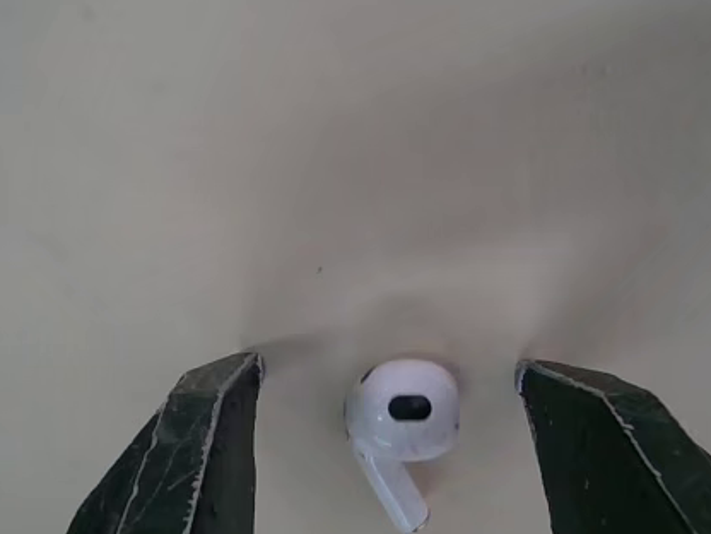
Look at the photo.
[request] Could you estimate how far point (163, 77) is from the camera? (in mm)
[reply] Depth: 96 mm.
[request] What's the camera depth reading for point (527, 154)? (in mm)
[reply] 98 mm from the camera.
[request] I want to know how far point (387, 24) is from the camera. (in mm)
[reply] The depth is 93 mm.
[request] How far does point (301, 444) lie from the point of view of this shot? (in mm)
[reply] The camera is 99 mm from point (301, 444).
[request] Can you tell how far point (450, 486) is from the camera? (in mm)
[reply] Its depth is about 103 mm.
